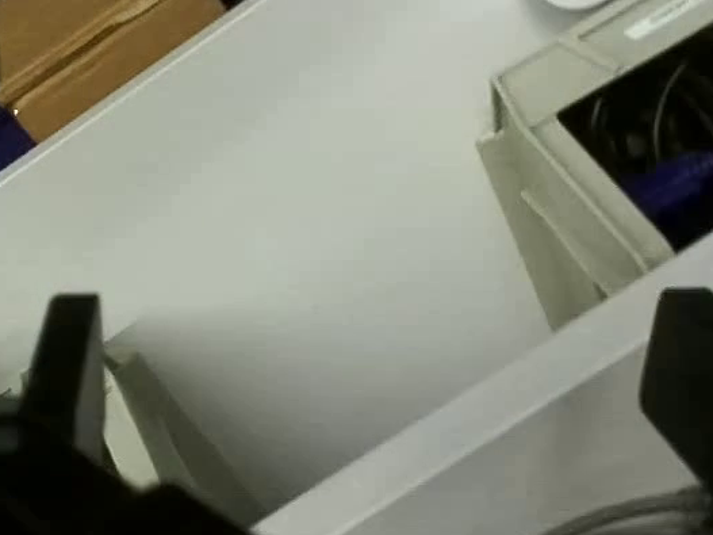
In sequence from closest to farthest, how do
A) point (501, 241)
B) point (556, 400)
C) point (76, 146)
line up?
1. point (556, 400)
2. point (76, 146)
3. point (501, 241)

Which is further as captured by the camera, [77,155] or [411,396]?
[411,396]

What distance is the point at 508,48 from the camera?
1.837ft

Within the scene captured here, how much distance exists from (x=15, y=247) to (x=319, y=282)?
0.592 feet

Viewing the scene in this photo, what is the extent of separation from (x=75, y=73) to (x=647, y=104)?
0.328m

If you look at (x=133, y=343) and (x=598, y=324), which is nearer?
(x=598, y=324)

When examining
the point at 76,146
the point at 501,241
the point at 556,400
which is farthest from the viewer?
the point at 501,241

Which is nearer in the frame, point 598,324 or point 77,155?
point 598,324

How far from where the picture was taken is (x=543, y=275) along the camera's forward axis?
624 mm

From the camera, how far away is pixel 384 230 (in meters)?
0.590

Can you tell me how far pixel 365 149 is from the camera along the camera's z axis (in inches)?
22.07

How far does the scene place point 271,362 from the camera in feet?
2.008

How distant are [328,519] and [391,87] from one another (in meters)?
0.348

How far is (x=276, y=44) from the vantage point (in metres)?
0.514

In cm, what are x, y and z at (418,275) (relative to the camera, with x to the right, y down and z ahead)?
(3.7, 0.5, 61.5)

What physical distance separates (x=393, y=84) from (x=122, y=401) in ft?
0.754

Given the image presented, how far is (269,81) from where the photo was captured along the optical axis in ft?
1.715

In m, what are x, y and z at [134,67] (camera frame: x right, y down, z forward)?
(-0.139, -0.125, 0.606)

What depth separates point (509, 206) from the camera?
597 mm

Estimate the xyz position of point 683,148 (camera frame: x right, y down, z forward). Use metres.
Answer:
(0.168, -0.062, 0.542)

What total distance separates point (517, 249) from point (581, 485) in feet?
1.236

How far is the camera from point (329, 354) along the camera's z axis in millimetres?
624

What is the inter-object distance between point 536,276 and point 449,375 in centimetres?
8.8
